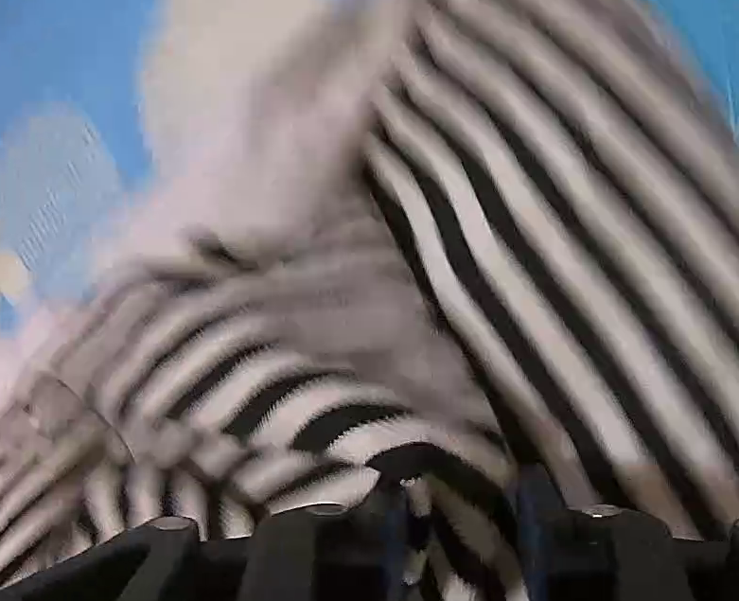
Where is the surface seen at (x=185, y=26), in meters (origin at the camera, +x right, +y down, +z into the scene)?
(-0.103, -0.148, 0.357)

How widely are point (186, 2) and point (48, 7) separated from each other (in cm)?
21.8

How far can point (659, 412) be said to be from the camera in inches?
7.01

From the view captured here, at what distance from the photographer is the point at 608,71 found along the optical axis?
20.7 centimetres

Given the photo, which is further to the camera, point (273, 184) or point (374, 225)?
point (273, 184)

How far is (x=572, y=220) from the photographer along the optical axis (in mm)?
205

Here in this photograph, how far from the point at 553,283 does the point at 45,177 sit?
350 mm

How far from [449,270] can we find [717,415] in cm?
9.4

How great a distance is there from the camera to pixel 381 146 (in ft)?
0.830

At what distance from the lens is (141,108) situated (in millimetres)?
364

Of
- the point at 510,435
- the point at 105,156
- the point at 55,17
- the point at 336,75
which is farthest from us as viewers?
the point at 55,17

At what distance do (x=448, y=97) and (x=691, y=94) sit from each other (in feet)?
0.281

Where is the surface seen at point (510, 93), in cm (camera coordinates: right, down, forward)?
(4.6, -7.0, 22.7)

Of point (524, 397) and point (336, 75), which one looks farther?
point (336, 75)

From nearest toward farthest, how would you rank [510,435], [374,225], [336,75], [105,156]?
[510,435] → [374,225] → [336,75] → [105,156]

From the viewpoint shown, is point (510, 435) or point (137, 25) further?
point (137, 25)

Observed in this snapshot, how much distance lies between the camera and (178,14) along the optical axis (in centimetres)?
36.5

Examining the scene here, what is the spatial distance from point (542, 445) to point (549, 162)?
0.087 metres

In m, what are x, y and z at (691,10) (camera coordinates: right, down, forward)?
(0.098, -0.093, 0.193)

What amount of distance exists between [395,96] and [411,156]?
0.028m

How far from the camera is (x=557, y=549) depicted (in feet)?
0.299

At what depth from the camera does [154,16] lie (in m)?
0.381

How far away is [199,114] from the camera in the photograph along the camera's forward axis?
1.082 feet
